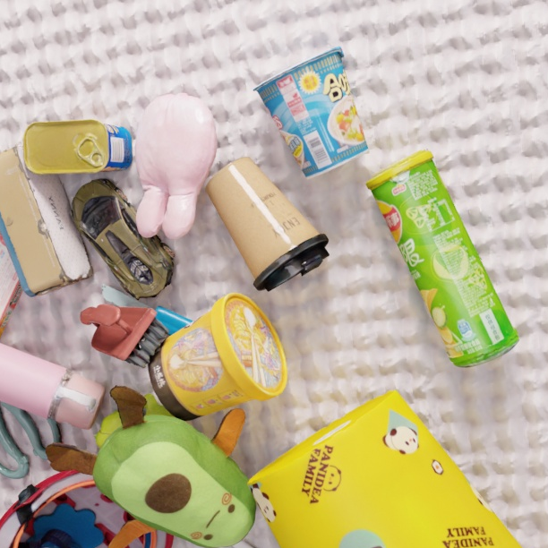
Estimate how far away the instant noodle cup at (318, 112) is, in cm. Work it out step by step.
Edges: (296, 65), (344, 162)
Actual size parallel to the image plane ≈ 11.1 cm
Size in the image = √((344 - 296)² + (162 - 65)²) = 108 px
Focal length ≈ 820 px
Depth = focal length · actual size / size in the image = 820 · 11.1 / 108 = 84.3 cm
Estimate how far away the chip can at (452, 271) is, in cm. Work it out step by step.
Edges: (396, 162), (492, 359)
Actual size parallel to the image plane ≈ 22.3 cm
Size in the image = √((492 - 396)² + (359 - 162)²) = 219 px
Depth = focal length · actual size / size in the image = 820 · 22.3 / 219 = 83.5 cm
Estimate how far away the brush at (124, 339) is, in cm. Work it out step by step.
Edges: (80, 313), (164, 342)
Actual size parallel to the image plane ≈ 9.9 cm
Size in the image = √((164 - 80)² + (342 - 313)²) = 89 px
Depth = focal length · actual size / size in the image = 820 · 9.9 / 89 = 91.2 cm
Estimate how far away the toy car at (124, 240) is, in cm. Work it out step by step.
Edges: (78, 189), (163, 289)
Actual size parallel to the image plane ≈ 15.3 cm
Size in the image = √((163 - 78)² + (289 - 189)²) = 131 px
Depth = focal length · actual size / size in the image = 820 · 15.3 / 131 = 95.8 cm
